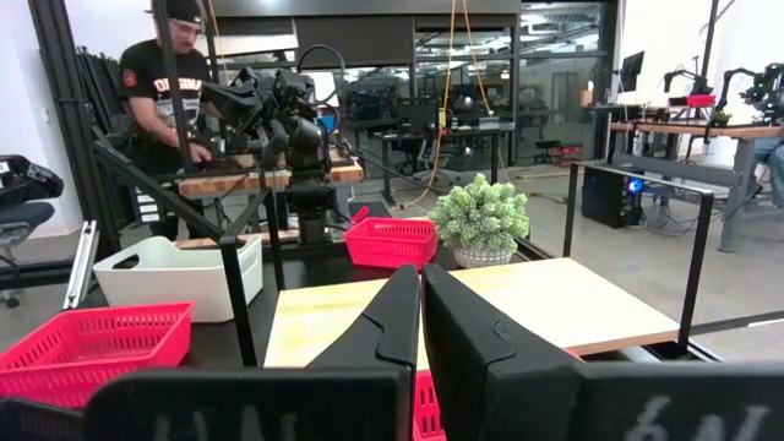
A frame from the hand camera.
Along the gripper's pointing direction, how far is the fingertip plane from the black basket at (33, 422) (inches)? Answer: ~7.0 in
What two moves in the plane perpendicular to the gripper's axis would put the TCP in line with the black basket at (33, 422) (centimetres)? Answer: left by 33.3 cm; down by 24.1 cm
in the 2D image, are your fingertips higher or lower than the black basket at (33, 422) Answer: higher
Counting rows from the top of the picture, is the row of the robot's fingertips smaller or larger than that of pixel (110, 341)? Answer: smaller
